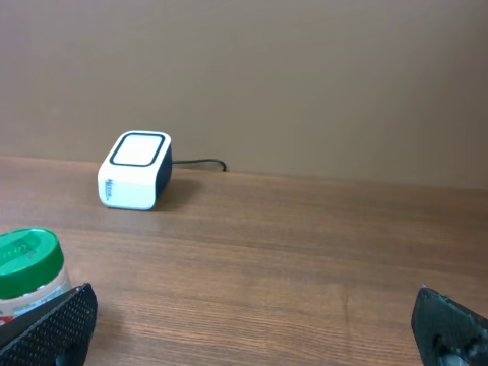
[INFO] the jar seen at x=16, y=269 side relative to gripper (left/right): Left
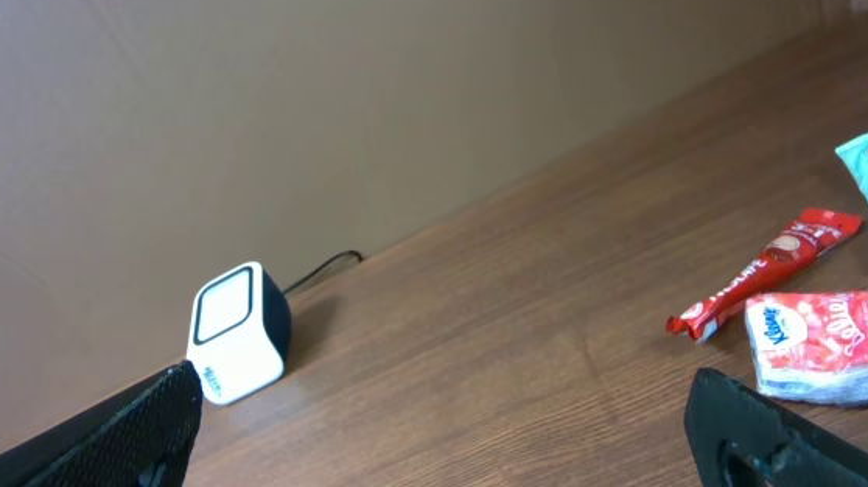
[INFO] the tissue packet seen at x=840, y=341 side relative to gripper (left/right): Right
